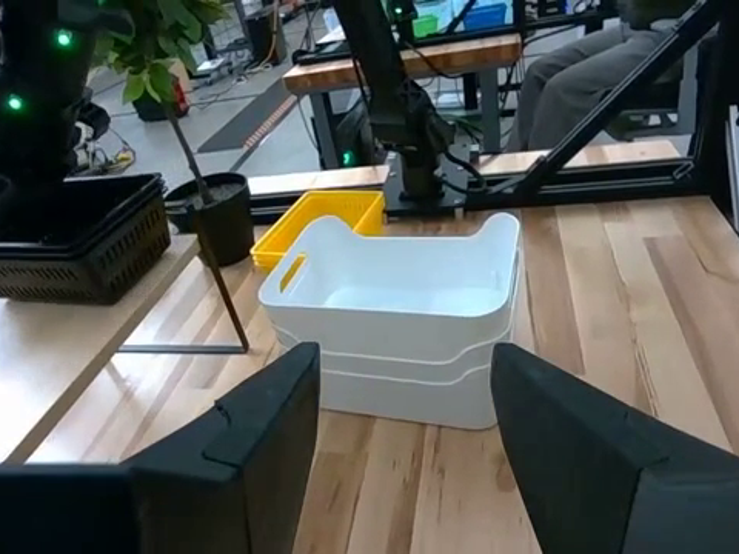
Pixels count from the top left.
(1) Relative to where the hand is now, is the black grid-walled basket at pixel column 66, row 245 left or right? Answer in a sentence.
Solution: Measured against the claw, the black grid-walled basket at pixel column 66, row 245 lies left.
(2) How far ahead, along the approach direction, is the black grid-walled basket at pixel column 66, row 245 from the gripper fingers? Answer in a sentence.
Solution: The along-axis distance from the fingertips to the black grid-walled basket at pixel column 66, row 245 works out to 24.0 cm.
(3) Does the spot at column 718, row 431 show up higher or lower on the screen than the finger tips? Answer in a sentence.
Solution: The spot at column 718, row 431 is lower in the 2D image.
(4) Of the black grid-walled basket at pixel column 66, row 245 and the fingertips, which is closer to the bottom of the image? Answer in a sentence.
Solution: The fingertips are closer to the bottom edge than the black grid-walled basket at pixel column 66, row 245.
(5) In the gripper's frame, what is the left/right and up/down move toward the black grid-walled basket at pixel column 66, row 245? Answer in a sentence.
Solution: In the gripper's own frame, pointing the fingers straight at the black grid-walled basket at pixel column 66, row 245 calls for a shift of 22.4 cm left and 4.0 cm down.
